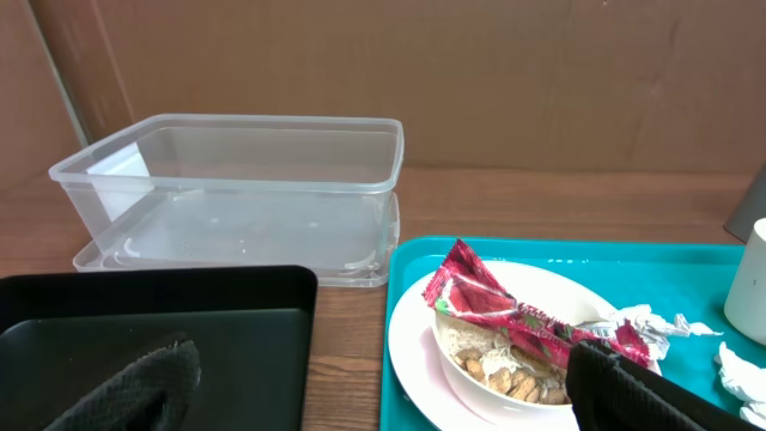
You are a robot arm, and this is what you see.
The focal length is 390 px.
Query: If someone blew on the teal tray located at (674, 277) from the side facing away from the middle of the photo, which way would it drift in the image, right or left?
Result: left
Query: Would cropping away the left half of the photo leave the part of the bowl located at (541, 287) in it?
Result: yes
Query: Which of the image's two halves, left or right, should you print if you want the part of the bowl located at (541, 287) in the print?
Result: right
